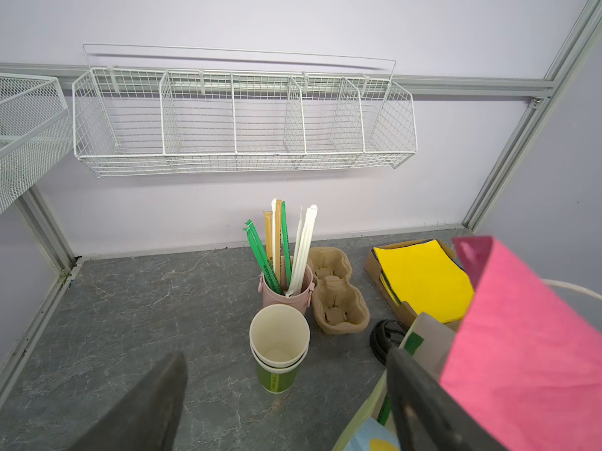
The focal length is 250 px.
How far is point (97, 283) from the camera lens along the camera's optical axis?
539mm

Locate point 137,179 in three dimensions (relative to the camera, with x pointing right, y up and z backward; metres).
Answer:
(-0.372, 0.097, -0.547)

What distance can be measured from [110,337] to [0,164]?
32.4cm

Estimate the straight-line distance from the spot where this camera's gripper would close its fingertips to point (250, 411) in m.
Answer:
0.390

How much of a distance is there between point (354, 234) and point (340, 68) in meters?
0.441

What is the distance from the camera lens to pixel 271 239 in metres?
0.477

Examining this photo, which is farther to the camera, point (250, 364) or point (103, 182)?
point (103, 182)

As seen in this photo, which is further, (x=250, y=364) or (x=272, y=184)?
(x=272, y=184)

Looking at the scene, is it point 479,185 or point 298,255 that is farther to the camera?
point 479,185

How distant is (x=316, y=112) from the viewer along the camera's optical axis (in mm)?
556

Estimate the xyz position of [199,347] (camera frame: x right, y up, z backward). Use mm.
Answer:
(-191, -214, -466)

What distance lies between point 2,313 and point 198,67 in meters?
0.566

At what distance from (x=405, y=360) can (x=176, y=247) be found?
2.254ft

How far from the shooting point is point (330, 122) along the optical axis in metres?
0.575

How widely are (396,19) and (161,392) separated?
0.631m

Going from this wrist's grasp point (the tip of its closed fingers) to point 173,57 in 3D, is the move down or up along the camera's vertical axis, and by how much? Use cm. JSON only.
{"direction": "up", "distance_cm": 32.4}

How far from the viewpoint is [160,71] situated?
1.355ft

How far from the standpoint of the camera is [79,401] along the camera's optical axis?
37.9cm

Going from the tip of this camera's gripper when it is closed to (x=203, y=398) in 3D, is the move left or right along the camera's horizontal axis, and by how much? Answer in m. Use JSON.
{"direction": "left", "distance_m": 0.152}

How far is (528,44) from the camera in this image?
0.600 meters

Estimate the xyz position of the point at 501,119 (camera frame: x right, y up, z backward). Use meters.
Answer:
(0.522, 0.262, -0.706)

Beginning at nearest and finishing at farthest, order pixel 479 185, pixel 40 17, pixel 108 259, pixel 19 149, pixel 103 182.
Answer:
pixel 19 149 < pixel 40 17 < pixel 103 182 < pixel 108 259 < pixel 479 185

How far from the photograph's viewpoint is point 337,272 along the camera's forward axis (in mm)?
614

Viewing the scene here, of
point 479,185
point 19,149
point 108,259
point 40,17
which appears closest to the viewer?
point 19,149

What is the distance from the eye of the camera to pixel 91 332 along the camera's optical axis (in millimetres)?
460

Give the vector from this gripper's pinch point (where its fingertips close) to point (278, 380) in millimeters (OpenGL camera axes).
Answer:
(-27, -167, -286)

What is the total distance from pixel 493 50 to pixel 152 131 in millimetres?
748
